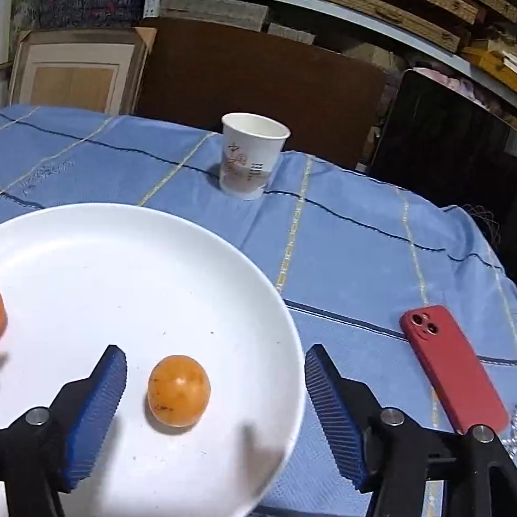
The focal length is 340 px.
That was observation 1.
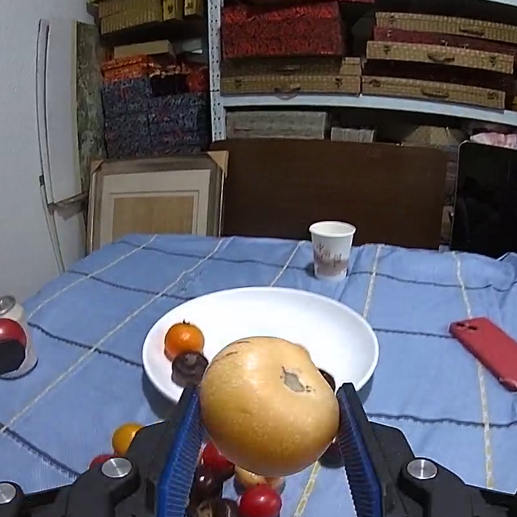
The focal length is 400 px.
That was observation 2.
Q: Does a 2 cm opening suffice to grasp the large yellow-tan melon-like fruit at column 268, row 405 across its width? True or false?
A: False
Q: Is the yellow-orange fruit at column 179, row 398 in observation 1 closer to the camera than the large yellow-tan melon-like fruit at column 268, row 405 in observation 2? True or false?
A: False
